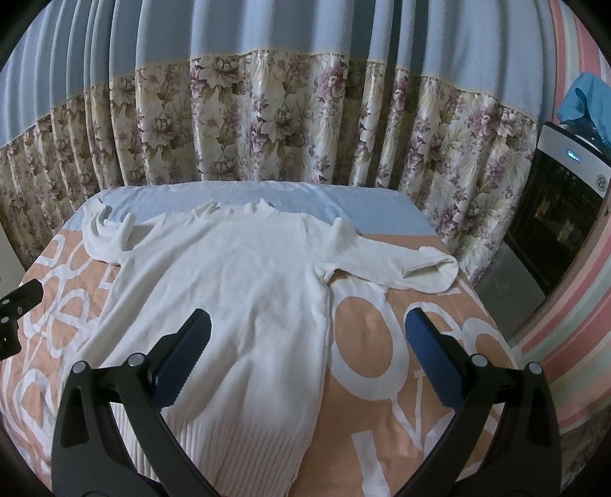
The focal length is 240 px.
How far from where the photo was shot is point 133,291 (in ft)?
0.95

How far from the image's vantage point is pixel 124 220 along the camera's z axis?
38.4 cm

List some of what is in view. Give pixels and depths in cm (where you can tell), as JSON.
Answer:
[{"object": "pale blue strip", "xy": [267, 195], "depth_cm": 58.0}, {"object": "dark appliance", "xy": [561, 214]}]

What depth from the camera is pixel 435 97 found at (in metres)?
0.56

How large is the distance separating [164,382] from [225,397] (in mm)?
197

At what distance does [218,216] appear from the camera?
479 mm

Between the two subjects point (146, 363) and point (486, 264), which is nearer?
point (146, 363)

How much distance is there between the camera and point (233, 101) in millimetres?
688

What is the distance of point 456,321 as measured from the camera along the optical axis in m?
0.31

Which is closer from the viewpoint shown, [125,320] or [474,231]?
[125,320]

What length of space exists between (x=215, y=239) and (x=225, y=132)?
1.703 ft

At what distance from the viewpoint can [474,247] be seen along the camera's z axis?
77.5 cm

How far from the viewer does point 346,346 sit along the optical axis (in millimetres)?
282

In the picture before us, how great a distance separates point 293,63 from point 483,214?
85.5 centimetres

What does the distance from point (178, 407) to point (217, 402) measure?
47 mm

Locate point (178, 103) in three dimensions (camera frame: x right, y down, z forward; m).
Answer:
(-0.465, -0.519, 0.657)

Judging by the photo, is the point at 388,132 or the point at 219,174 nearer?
the point at 388,132

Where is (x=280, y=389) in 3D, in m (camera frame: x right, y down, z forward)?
(-0.028, 0.160, 0.225)
